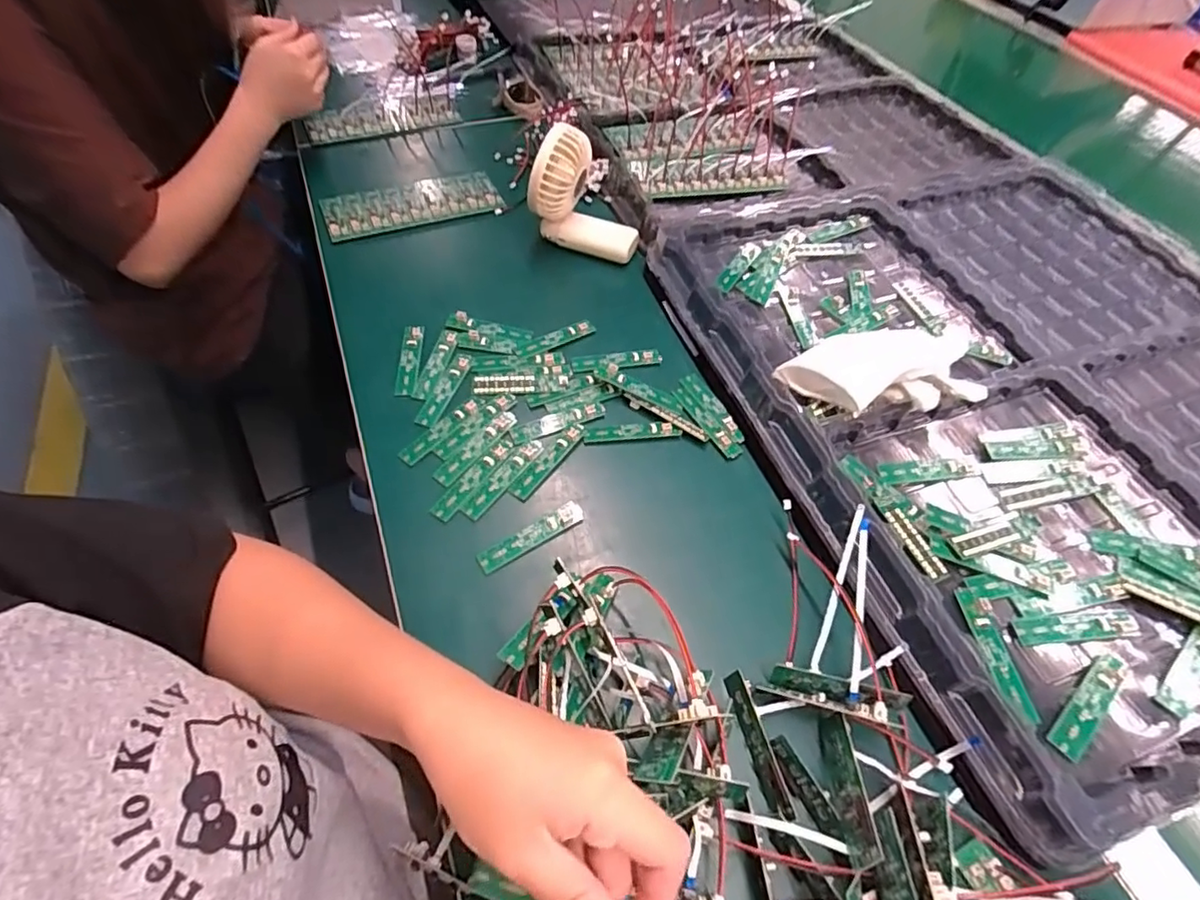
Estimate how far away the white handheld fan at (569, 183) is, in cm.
58.4
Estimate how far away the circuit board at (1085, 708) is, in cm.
35.6
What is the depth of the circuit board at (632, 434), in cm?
49.1
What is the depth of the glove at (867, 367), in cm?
45.3
